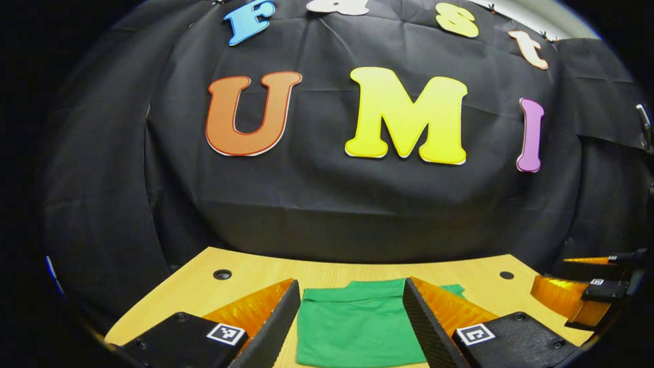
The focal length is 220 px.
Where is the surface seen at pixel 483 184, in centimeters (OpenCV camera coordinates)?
(45.0, -0.4, 49.5)

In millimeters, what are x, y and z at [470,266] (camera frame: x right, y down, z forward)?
(430, 282, 491)

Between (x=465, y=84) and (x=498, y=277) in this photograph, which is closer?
(x=498, y=277)

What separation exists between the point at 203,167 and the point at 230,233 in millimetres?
243

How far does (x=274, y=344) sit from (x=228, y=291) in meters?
0.410

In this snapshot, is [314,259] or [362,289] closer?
[362,289]

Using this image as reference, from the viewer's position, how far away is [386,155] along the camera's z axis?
1.704ft

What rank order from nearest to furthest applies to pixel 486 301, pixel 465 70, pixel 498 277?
pixel 486 301, pixel 498 277, pixel 465 70

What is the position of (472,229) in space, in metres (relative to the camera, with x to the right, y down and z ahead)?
(0.441, 0.155, 0.523)

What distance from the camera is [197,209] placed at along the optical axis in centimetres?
58.6

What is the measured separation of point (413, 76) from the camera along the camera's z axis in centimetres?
49.9

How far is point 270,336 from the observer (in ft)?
0.243

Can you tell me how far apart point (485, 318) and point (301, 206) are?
51.4 cm

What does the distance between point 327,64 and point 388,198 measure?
0.474 metres

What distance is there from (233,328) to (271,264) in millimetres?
517

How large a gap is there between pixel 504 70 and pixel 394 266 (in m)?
0.845

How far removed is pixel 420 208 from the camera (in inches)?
20.34

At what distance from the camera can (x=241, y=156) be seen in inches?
22.19

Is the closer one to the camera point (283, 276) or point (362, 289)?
point (362, 289)

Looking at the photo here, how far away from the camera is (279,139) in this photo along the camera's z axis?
558mm

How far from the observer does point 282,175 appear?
55.9 cm

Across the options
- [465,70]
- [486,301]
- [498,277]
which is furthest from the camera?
[465,70]

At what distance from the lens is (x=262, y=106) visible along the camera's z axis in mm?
565
